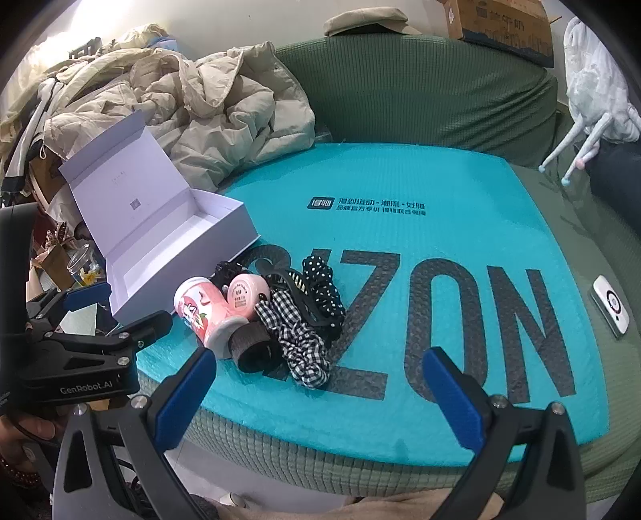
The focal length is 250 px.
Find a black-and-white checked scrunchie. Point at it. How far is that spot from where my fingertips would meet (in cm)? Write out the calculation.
Where the fingertips would meet: at (320, 345), depth ≈ 12.9 cm
Black-and-white checked scrunchie: at (303, 347), depth ≈ 20.0 cm
Forward = object depth − fingertip depth = 20.0 − 12.9 = 7.1 cm
Right of the fingertips ≈ -1.3 cm
Down from the fingertips ≈ 2.2 cm
Distance = √(forward² + right² + down²) = √(7.1² + (-1.3)² + 2.2²) = 7.5 cm
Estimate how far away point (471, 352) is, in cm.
19.1
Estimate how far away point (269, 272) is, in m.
0.253
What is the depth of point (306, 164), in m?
0.518
